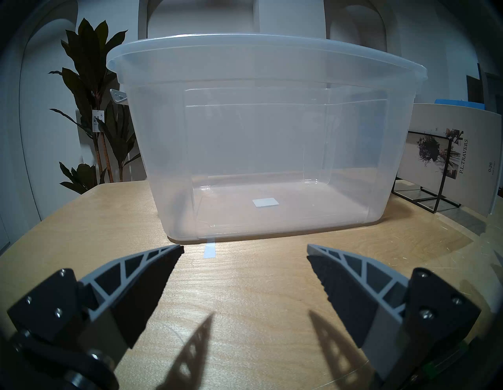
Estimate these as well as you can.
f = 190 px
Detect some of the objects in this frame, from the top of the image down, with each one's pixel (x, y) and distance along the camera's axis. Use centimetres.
green potted plant: [88, 49]; 72.7 cm
clear plastic storage bin: [237, 134]; 20.1 cm

